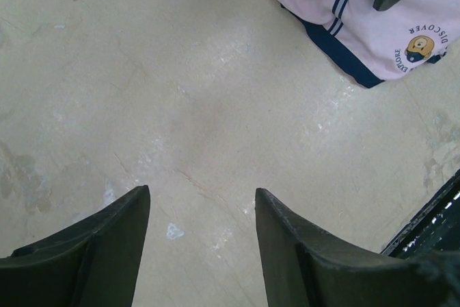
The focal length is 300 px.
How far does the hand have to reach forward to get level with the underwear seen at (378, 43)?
around 14.2 cm
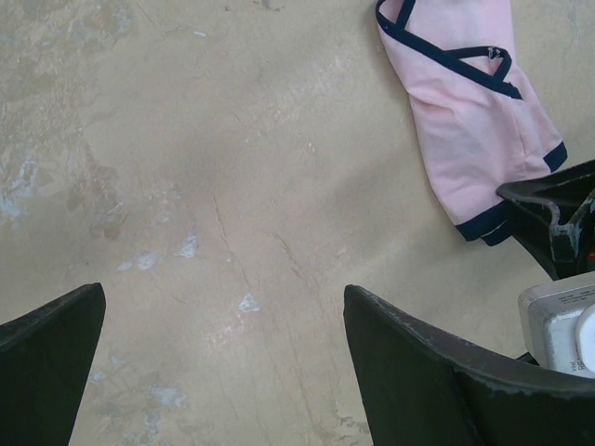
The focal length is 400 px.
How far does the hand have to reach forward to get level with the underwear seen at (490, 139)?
around 18.1 cm
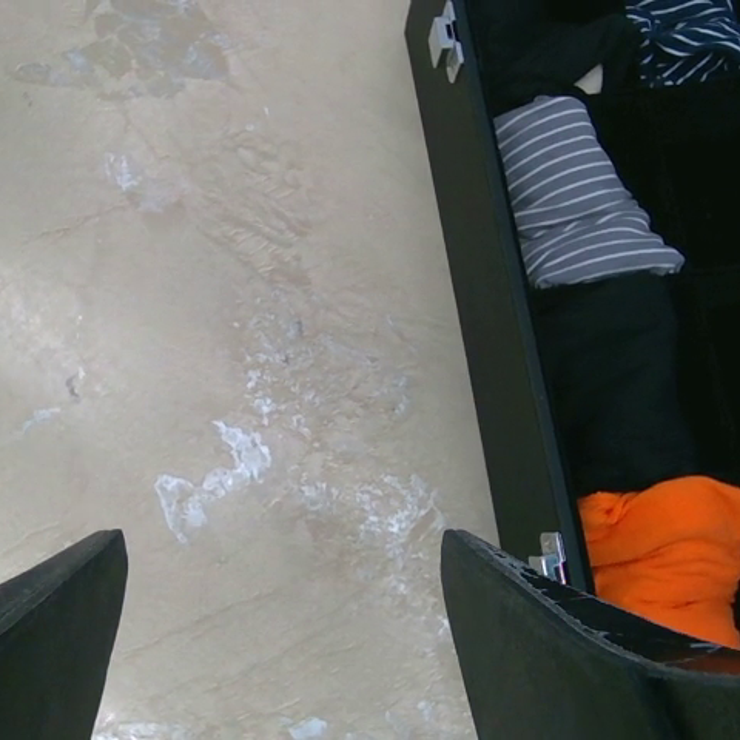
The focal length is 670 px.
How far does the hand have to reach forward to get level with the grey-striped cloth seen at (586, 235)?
around 16.3 cm
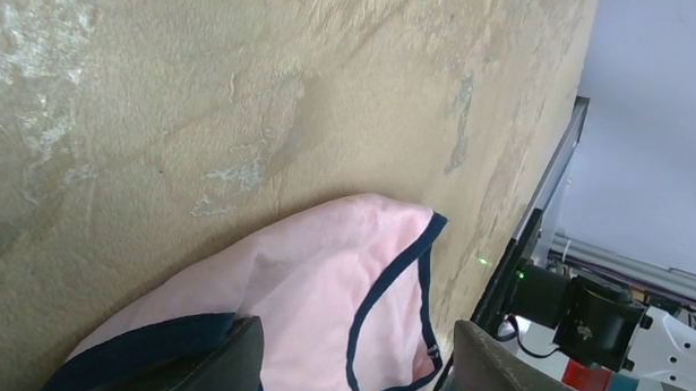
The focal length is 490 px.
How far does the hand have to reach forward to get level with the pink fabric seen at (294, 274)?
around 1.9 cm
